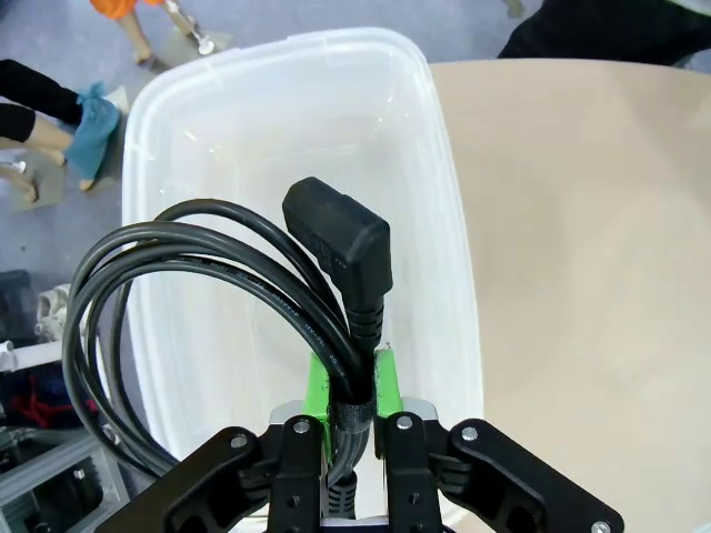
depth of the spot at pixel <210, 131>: 314 mm
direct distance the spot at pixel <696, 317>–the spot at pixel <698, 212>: 114 mm
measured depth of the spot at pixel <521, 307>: 333 mm
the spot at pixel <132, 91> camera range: 1271 mm
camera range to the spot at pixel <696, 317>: 320 mm
